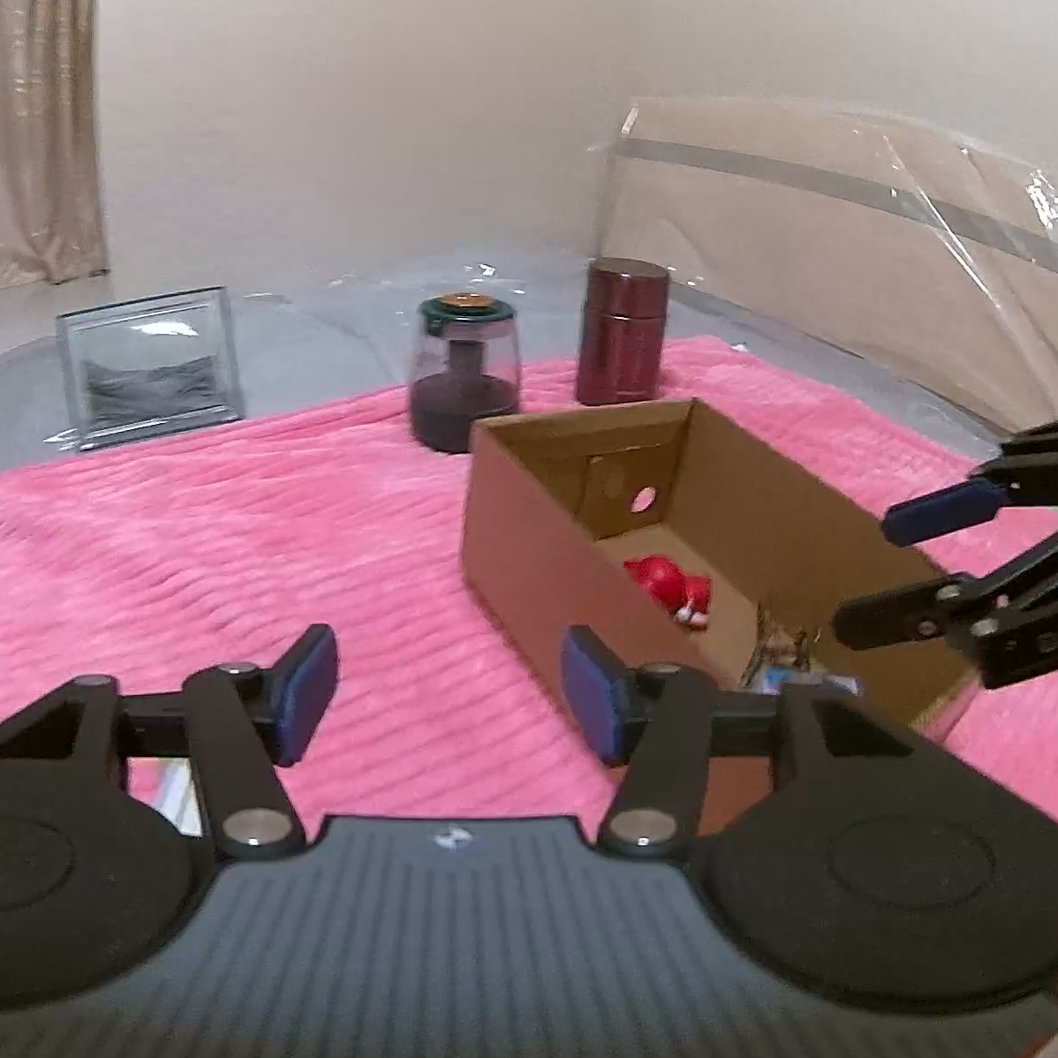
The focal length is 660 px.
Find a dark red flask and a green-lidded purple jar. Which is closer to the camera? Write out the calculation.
Dark red flask: pixel (624, 334), depth ~ 79.5 cm
Green-lidded purple jar: pixel (465, 374), depth ~ 69.6 cm
Comparison: 69.6 < 79.5
Closer to the camera: green-lidded purple jar
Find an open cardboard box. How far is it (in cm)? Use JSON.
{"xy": [532, 519], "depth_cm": 39.8}
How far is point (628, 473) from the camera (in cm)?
54.2
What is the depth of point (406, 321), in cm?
116.3
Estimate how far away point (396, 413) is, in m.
0.79
